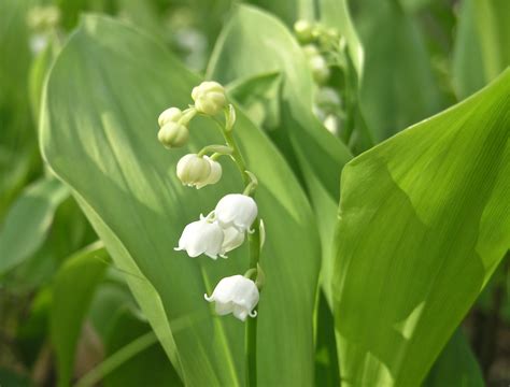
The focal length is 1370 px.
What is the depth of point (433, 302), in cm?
25.3
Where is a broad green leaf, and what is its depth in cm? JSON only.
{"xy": [294, 108], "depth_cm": 29.2}
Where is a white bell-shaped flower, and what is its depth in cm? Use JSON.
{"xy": [235, 297], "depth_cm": 22.7}
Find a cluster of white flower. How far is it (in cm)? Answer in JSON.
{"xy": [226, 209], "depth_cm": 22.5}
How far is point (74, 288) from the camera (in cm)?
32.2
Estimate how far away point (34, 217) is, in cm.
34.1
